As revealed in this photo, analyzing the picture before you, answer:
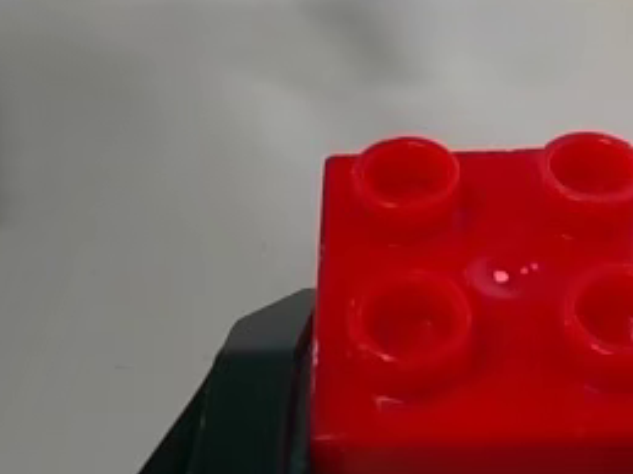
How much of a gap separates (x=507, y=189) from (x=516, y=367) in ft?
0.057

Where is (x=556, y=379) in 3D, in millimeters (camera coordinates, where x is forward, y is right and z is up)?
(68, 17, -10)

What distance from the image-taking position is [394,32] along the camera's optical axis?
181mm

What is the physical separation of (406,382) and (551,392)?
0.010m

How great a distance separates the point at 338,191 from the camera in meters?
0.082

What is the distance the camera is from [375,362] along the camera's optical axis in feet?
0.222

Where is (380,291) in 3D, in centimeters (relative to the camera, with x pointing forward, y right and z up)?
(7.0, 0.5, -0.4)

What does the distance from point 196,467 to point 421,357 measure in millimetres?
17

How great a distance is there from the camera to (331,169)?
0.084m

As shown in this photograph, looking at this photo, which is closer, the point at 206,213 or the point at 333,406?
the point at 333,406

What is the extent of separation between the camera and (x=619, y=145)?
0.077 m

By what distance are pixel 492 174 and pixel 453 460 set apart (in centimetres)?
2.5

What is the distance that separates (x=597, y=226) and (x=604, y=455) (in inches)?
0.71

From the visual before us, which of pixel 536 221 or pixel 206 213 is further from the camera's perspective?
pixel 206 213

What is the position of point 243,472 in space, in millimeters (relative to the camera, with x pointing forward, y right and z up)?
(66, -5, -16)

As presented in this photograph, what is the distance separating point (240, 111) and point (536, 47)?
0.055 meters

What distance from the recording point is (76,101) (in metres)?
0.176

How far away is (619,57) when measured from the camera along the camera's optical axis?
172 mm

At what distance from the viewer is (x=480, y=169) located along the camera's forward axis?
0.266 feet

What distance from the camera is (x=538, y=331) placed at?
71mm
